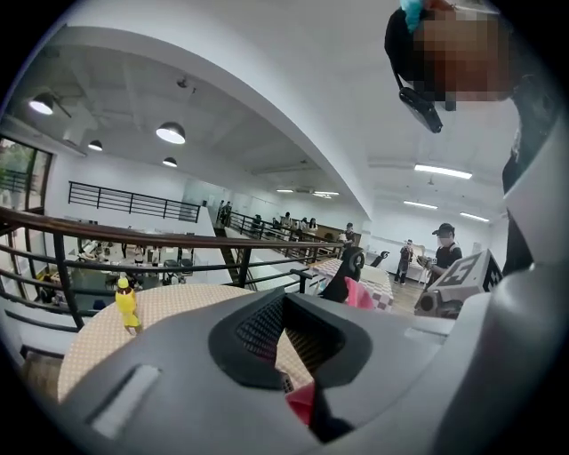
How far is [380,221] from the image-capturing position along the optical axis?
19.560 feet

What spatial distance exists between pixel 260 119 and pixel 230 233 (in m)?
5.376

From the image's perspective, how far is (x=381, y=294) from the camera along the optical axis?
107.3 cm

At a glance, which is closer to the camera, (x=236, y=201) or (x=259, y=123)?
(x=259, y=123)

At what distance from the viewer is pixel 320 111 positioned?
5.276 feet

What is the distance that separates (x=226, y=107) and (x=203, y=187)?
461.7 cm

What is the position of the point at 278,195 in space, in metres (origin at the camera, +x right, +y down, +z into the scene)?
(-0.337, -1.761, 7.873)

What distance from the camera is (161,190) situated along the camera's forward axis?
4.753 metres

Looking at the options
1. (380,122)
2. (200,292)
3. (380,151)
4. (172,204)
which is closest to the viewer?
(200,292)

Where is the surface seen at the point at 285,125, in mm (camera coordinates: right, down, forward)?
(16, -1099, 1280)

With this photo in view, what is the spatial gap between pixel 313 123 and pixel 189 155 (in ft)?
19.231

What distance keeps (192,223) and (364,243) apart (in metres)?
8.805

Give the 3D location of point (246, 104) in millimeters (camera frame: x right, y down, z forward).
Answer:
(-360, -1161, 1003)

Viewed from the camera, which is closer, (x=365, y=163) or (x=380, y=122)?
(x=380, y=122)

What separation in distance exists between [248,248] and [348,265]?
0.842 m

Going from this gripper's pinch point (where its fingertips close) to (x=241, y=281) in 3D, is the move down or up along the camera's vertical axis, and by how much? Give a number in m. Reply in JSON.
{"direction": "down", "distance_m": 0.465}

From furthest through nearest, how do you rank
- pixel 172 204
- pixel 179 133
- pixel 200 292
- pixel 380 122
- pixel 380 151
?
pixel 172 204, pixel 380 151, pixel 380 122, pixel 179 133, pixel 200 292

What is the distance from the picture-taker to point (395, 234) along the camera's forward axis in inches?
218.58

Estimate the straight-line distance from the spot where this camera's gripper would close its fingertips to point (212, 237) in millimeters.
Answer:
976

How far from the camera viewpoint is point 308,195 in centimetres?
737.5

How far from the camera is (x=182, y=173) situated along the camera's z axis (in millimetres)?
5326

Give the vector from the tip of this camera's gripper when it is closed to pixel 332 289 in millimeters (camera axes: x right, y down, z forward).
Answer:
(390, 481, 917)

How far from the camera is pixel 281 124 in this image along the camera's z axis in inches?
50.12

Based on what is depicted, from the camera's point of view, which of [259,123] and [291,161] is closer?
[259,123]

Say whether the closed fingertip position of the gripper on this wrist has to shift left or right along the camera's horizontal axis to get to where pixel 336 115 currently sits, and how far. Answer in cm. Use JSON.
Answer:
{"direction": "right", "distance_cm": 99.3}

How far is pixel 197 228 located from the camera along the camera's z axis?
18.494ft

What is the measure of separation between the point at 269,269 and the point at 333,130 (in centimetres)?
380.9
